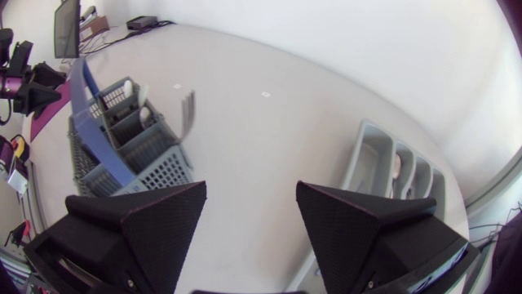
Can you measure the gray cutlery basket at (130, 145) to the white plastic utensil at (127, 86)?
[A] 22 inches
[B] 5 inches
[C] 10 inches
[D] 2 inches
[B]
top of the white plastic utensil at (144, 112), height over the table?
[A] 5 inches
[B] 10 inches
[A]
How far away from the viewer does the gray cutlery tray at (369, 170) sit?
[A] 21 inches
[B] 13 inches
[B]
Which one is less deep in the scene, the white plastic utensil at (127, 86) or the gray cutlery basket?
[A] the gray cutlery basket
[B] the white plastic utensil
[A]
